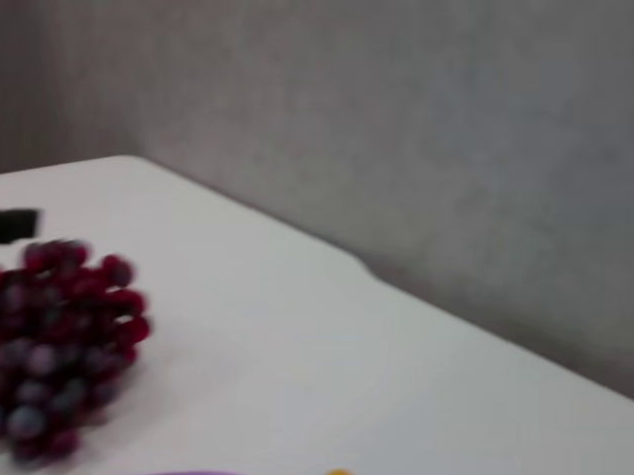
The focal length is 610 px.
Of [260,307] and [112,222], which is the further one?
[112,222]

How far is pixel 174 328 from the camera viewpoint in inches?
19.20

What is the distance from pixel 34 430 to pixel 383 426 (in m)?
0.215

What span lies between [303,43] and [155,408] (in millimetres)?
413

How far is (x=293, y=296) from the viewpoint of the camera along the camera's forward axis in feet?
1.838

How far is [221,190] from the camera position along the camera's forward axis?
2.585ft

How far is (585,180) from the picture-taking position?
49.4 centimetres

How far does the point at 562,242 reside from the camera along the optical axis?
20.42 inches

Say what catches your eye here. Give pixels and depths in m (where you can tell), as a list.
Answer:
- banana (338, 474)
- grape (57, 342): 0.367 m

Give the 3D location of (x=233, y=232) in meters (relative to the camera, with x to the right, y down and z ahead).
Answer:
(-0.093, -0.006, 0.678)

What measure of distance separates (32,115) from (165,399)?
0.839 meters

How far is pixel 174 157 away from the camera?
0.839 m

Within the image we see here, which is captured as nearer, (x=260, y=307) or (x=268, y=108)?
(x=260, y=307)

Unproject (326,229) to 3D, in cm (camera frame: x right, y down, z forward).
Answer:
(1.0, -0.9, 69.0)

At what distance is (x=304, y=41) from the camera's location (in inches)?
25.45

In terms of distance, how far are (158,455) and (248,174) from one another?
437mm

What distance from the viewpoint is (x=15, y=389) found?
35.8 cm

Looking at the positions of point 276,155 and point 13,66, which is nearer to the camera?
point 276,155
